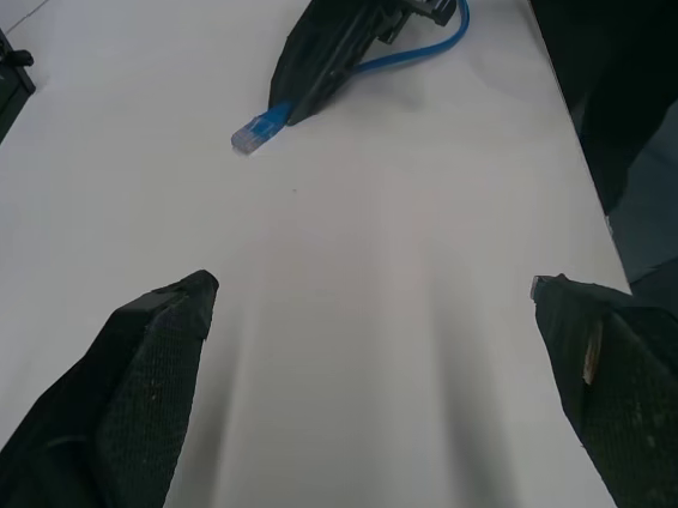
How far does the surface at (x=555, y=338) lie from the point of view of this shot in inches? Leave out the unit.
3.6

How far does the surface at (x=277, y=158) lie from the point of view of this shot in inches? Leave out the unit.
9.2

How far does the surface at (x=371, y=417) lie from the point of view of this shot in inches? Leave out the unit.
6.1

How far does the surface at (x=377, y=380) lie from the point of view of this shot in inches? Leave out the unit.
6.4

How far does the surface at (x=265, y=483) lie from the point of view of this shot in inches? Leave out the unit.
5.7

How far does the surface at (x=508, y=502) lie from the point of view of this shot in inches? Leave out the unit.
5.4

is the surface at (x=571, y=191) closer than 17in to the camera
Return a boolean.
true

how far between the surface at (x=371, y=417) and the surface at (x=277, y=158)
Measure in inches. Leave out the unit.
5.3

